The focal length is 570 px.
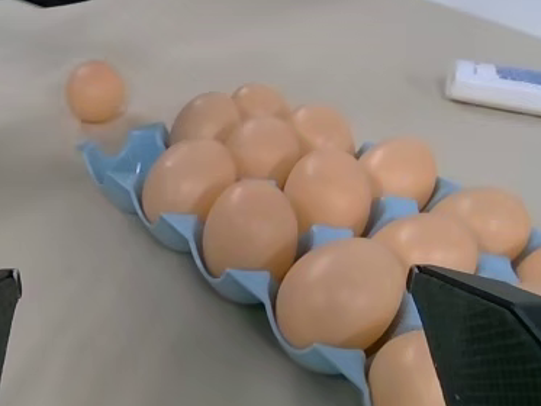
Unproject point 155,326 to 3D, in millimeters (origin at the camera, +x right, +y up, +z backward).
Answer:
(-50, -54, -242)

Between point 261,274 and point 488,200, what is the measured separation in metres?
0.120

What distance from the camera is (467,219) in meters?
0.277

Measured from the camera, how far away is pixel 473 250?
0.825 ft

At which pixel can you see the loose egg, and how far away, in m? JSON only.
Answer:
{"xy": [96, 90], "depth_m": 0.382}

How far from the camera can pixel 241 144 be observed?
304 mm

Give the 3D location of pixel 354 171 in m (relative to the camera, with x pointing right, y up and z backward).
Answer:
(0.039, 0.015, -0.282)

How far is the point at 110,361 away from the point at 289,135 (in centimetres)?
15.4

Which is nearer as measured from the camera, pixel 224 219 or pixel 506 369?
pixel 506 369

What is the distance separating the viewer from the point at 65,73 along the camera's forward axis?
475 millimetres

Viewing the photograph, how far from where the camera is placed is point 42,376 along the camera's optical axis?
0.208 metres

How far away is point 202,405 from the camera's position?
8.31 inches

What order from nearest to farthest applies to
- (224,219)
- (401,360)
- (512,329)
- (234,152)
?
(512,329)
(401,360)
(224,219)
(234,152)

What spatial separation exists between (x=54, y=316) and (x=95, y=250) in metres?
0.051

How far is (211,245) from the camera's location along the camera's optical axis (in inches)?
9.58

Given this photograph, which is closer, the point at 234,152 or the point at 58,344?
the point at 58,344

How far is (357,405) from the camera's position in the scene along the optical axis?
225mm

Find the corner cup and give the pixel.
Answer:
[113, 168]

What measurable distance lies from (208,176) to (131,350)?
0.089 m
